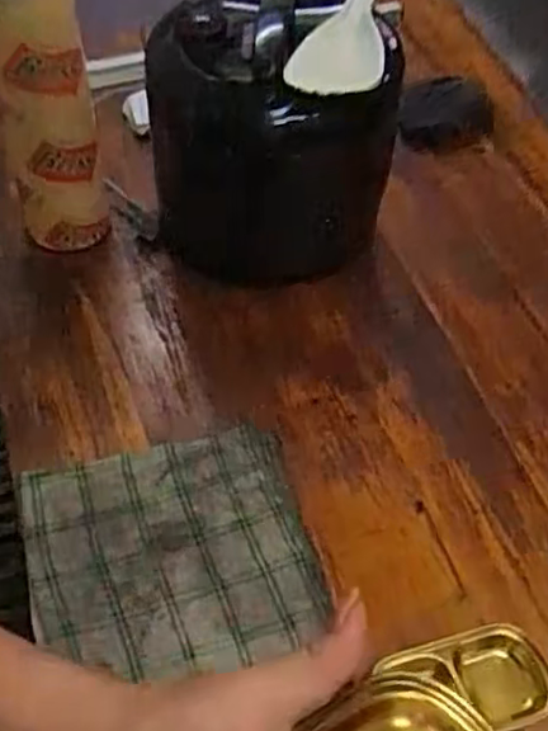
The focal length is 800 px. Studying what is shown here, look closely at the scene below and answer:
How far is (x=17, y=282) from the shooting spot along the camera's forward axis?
1.017 metres

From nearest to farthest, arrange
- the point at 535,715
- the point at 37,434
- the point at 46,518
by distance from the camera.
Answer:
1. the point at 535,715
2. the point at 46,518
3. the point at 37,434

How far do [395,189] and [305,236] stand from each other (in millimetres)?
294

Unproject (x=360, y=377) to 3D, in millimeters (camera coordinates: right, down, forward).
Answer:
(94, 14, 894)

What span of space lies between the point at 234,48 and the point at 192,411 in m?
0.378

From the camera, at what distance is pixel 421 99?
115.1cm

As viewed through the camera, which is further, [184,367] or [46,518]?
[184,367]

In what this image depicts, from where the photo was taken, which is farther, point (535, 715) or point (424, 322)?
point (424, 322)

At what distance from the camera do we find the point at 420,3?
1.539 meters

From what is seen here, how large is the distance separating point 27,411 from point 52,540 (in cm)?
17.3

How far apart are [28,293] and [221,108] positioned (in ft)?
1.147

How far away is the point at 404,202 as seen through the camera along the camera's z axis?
1211 mm

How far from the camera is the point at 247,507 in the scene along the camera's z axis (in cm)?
79.0

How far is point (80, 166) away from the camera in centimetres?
92.5

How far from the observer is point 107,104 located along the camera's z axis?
1.169 metres

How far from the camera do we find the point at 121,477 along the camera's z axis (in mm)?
809

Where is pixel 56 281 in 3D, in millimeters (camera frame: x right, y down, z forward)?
(-278, -107, 1021)

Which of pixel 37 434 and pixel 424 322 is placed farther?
pixel 424 322

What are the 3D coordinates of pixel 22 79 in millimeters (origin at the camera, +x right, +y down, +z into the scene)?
(-257, -289, 825)

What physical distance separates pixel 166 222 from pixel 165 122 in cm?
12.5

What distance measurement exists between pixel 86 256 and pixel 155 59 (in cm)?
26.1

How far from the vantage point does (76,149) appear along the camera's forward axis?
90.6 cm

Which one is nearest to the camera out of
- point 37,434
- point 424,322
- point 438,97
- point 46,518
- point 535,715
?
point 535,715
